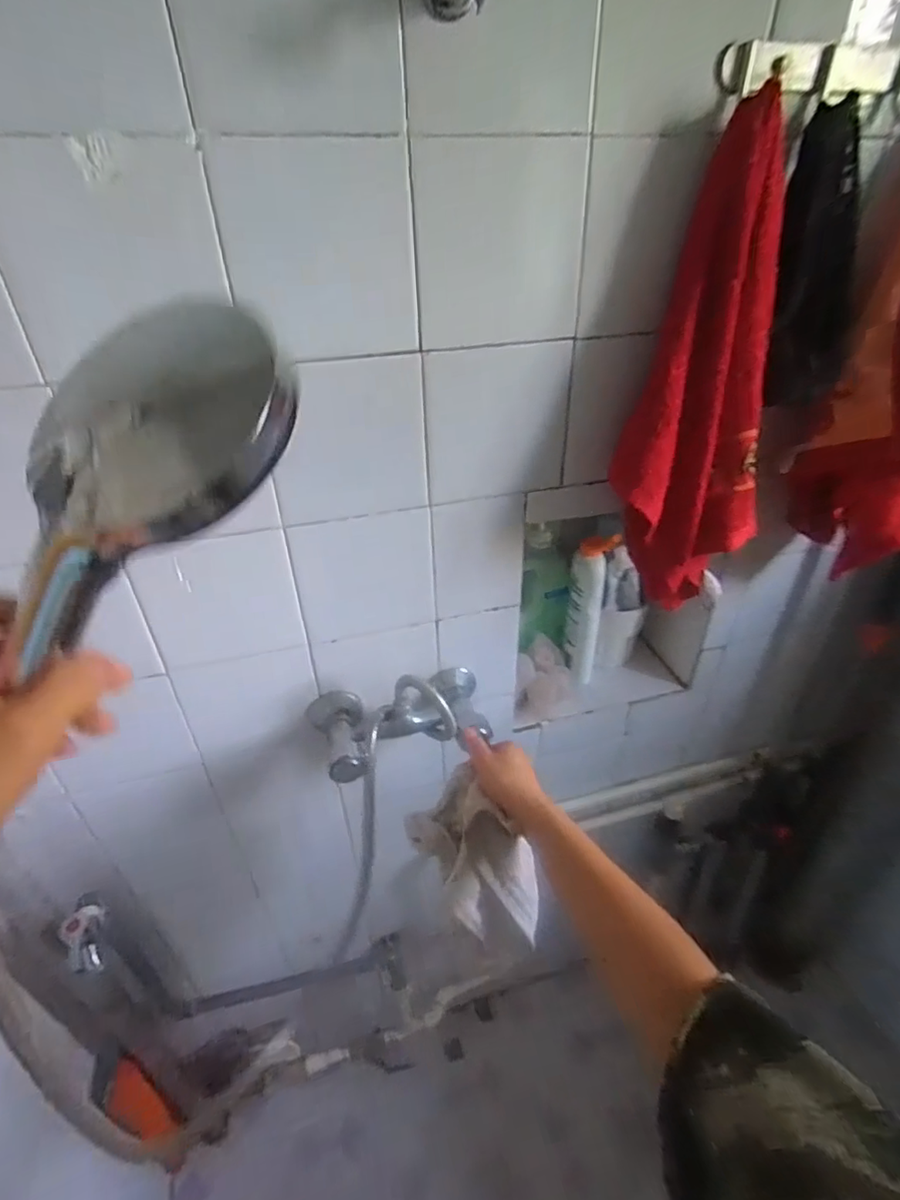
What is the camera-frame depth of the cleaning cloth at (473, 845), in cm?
55.6
